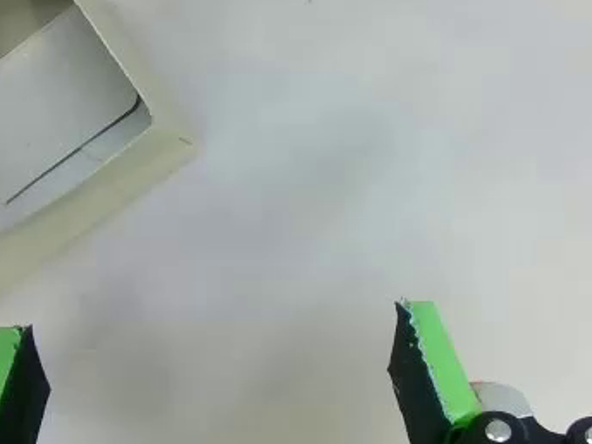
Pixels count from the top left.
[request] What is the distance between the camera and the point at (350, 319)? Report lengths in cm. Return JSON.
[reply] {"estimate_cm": 24.1}
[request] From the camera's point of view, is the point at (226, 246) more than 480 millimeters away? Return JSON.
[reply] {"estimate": false}
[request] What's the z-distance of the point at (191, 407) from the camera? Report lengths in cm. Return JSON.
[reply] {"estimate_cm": 24.1}
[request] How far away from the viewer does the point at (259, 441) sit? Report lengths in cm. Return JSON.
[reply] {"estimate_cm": 24.1}
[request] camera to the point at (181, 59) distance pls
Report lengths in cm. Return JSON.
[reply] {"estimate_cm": 24.0}
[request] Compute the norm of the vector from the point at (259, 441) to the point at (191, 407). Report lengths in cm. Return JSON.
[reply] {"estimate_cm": 3.0}
